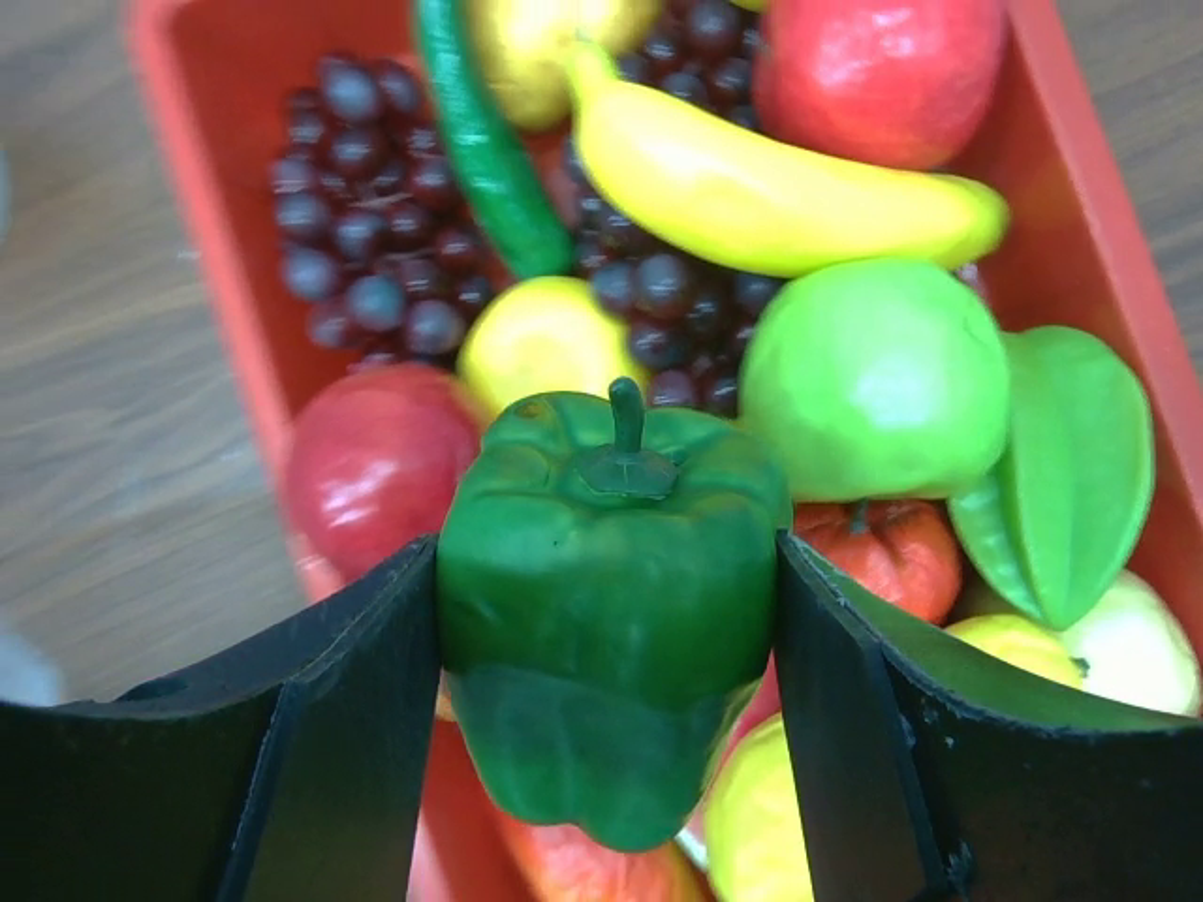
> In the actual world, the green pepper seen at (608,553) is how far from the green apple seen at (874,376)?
10.6 centimetres.
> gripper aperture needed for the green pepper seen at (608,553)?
6.1 centimetres.
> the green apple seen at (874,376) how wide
7.3 centimetres.
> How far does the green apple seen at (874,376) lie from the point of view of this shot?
19.2 centimetres.
